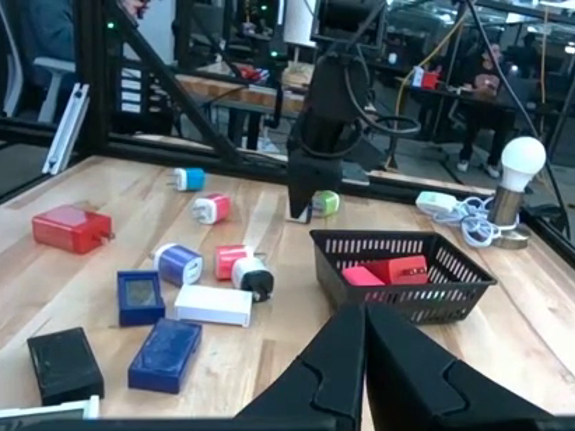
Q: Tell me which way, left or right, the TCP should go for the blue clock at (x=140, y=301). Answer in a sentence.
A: Relative to the end effector, the blue clock at (x=140, y=301) falls on the left.
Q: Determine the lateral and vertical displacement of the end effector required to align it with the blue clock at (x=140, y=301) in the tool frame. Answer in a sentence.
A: To line the gripper up with the blue clock at (x=140, y=301) in its own frame, it should move 16.6 cm to the left and 11.2 cm down.
